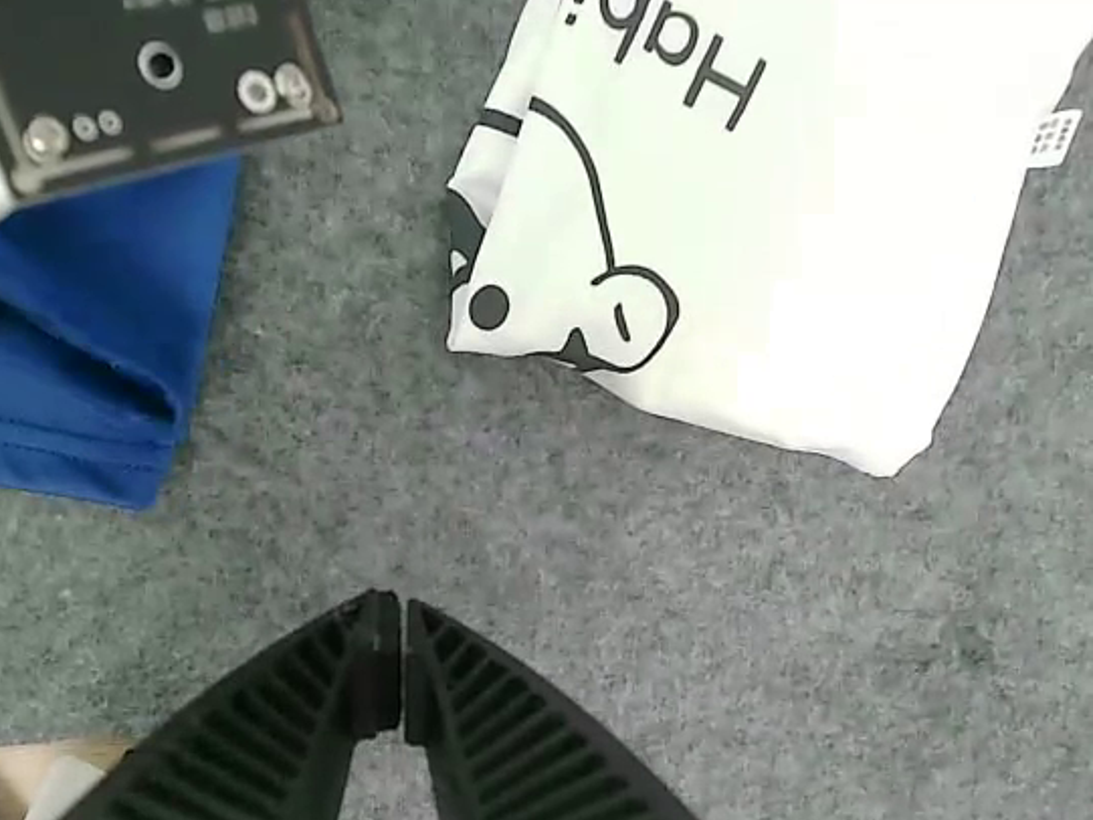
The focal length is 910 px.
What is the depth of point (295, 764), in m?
0.094
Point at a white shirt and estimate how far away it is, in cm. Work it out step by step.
Pixel: (811, 211)
Edge pixels: (495, 82), (1005, 244)
Size in pixels = sqrt((1005 - 495)**2 + (244 - 82)**2) = 535 px
Real size ~ 14.2 cm
Depth = focal length * real size / size in pixels = 910 * 14.2 / 535 = 24.2 cm
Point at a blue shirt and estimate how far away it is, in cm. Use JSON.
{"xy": [81, 370], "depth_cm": 21.7}
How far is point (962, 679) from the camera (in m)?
0.304
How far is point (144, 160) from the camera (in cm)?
9.8
